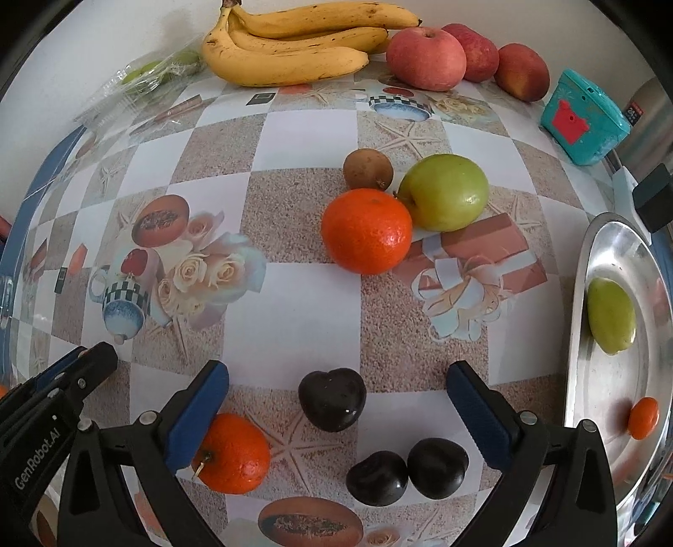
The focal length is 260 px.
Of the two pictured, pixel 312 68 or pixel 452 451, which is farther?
pixel 312 68

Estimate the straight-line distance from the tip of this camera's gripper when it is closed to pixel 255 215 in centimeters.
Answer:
9.0

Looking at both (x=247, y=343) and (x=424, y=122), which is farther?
(x=424, y=122)

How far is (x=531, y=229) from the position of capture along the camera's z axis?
0.128m

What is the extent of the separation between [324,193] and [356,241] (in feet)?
0.174

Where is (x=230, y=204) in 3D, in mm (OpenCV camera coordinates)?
(-62, -50, 137)

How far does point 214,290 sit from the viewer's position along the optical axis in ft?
0.403

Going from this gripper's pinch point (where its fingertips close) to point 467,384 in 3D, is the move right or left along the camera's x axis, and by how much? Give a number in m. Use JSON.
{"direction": "right", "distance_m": 0.050}

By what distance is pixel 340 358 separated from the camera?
4.43 inches

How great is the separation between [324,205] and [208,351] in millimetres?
97

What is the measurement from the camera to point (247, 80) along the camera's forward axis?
16.3 cm

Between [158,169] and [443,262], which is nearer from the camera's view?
[443,262]

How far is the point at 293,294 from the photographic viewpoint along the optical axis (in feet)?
0.398

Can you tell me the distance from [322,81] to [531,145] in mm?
196

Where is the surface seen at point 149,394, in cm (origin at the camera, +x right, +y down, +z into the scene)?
(-10.4, 5.9, 10.7)

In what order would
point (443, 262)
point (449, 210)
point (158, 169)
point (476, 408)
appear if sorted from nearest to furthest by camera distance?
1. point (476, 408)
2. point (449, 210)
3. point (443, 262)
4. point (158, 169)

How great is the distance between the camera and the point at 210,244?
0.428 feet

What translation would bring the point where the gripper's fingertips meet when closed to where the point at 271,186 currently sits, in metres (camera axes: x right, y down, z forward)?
(-0.039, -0.097, 0.010)

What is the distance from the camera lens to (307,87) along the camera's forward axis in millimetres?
170

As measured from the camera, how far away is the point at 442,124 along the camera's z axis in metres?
0.153

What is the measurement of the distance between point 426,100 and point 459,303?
0.563 ft

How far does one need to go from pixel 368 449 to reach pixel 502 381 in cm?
7.5

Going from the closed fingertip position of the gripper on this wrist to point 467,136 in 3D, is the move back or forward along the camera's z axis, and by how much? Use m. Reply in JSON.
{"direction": "forward", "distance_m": 0.021}

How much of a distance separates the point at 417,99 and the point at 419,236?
136mm

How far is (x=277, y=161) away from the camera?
0.471 ft

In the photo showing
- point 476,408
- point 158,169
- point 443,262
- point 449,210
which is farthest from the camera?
point 158,169

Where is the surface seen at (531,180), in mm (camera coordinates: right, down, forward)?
(147, -81, 139)
